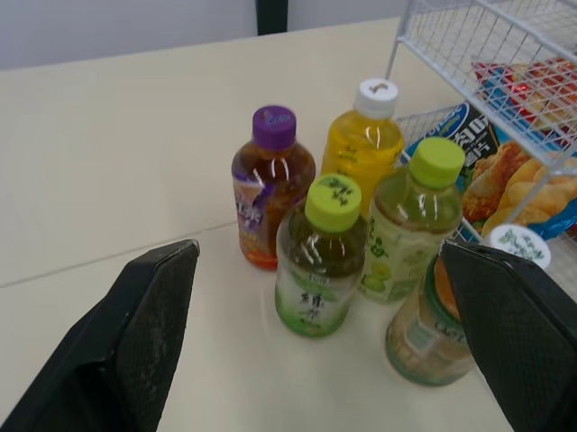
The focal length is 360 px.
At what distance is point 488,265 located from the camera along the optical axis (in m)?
0.081

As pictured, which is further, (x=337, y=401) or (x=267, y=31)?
(x=267, y=31)

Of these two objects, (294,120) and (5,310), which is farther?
(5,310)

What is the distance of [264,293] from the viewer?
0.321m

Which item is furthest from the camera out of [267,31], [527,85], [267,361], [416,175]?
[267,31]

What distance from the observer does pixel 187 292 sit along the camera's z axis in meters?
0.091

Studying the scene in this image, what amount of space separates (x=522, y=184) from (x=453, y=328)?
0.168m

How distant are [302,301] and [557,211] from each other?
222mm

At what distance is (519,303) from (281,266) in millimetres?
182

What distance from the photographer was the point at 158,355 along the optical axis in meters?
0.071

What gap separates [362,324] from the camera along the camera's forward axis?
302 millimetres

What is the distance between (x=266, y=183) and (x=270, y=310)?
12.3cm

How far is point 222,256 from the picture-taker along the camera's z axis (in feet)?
1.131

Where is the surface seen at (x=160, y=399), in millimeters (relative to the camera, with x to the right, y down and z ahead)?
(-26, 37, 71)

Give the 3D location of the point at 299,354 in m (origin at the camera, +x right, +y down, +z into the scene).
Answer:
(0.008, 0.112, 0.287)

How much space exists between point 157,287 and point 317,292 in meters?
0.171

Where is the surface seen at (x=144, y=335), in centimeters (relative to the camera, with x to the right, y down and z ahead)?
(-2.7, 2.2, 6.5)

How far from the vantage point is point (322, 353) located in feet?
0.940

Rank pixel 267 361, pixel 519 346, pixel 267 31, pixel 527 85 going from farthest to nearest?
pixel 267 31, pixel 527 85, pixel 267 361, pixel 519 346

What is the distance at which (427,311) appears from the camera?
0.215m

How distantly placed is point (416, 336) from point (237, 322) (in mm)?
146

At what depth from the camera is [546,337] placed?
0.205 feet

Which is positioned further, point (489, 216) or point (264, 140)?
point (489, 216)
